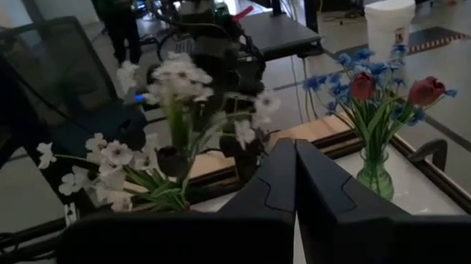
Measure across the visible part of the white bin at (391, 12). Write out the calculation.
Physical size ~ 38.3 cm
Opposite edges: (368, 32), (408, 27)
Size in pixels = sqrt((408 - 368)**2 + (32 - 27)**2) = 40 px
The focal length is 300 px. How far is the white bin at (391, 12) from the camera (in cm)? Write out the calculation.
Distance from the camera = focal length * physical size / size in pixels = 300 * 38.3 / 40 = 287.2 cm
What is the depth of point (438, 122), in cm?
219.5
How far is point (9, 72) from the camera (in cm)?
47.2
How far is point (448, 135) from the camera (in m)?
2.057
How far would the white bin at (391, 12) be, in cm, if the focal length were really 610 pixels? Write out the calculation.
Distance from the camera = focal length * physical size / size in pixels = 610 * 38.3 / 40 = 584.1 cm
